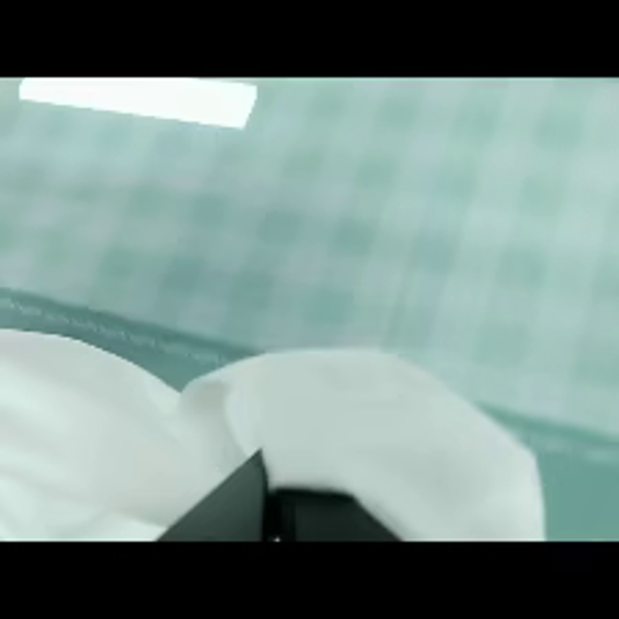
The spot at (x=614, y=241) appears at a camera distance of 55.4 cm.
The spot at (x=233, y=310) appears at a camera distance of 61.8 cm.
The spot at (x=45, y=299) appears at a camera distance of 67.2 cm.
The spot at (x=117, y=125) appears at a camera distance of 72.5 cm.
